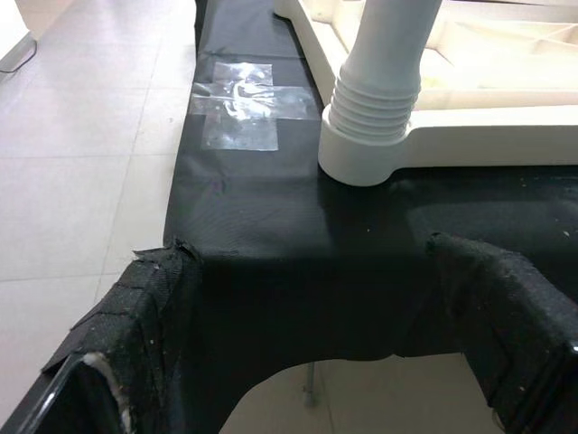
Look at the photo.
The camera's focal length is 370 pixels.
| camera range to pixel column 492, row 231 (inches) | 9 |
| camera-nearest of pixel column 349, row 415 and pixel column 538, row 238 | pixel column 538, row 238 |
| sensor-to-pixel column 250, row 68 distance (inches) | 14 |
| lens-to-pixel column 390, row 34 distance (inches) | 7 |
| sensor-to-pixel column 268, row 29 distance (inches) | 17 |
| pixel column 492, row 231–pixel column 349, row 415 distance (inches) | 28 |
